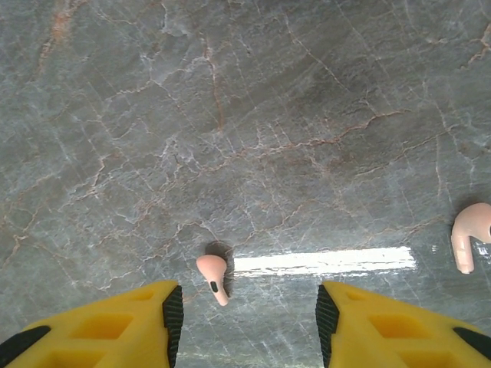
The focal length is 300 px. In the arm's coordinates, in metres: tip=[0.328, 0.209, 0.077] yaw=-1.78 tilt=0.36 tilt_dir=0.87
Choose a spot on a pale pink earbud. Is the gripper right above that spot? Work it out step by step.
Pale pink earbud: at (472, 221)
Where the gripper would land: (288, 219)
Error right in the picture ~ 0.074 m
Error up in the picture ~ 0.012 m
Picture right, in the arm's axes = (cos(yaw), sin(yaw)) = (cos(-1.78), sin(-1.78)) = (-0.208, -0.978)
Picture up, in the arm's axes = (-sin(yaw), cos(yaw)) = (0.978, -0.208)
Move = error right * picture right + error up * picture up = 0.074 * (-0.208, -0.978) + 0.012 * (0.978, -0.208) = (-0.004, -0.075) m
Goal = tip + move = (0.328, 0.209) + (-0.004, -0.075) = (0.324, 0.134) m
Distance to move = sqrt((-0.004)**2 + (-0.075)**2) = 0.075 m
Lined up (within 0.02 m)? 0.075 >= 0.02, so no
